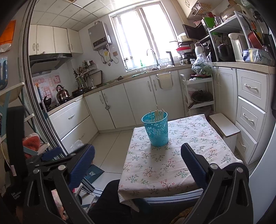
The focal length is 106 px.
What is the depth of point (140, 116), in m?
1.574
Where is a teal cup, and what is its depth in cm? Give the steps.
Position in the image: (156, 129)
Opposite edges: (145, 130), (167, 128)
Size in pixels = sqrt((167 - 145)^2 + (130 - 128)^2) = 22 px
Physical size ≈ 11.1 cm
Distance from the camera = focal length * physical size / size in pixels = 106 * 11.1 / 22 = 53.5 cm
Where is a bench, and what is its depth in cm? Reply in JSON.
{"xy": [172, 163], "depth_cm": 41.4}
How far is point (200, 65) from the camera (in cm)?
88.2
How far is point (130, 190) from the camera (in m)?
0.343
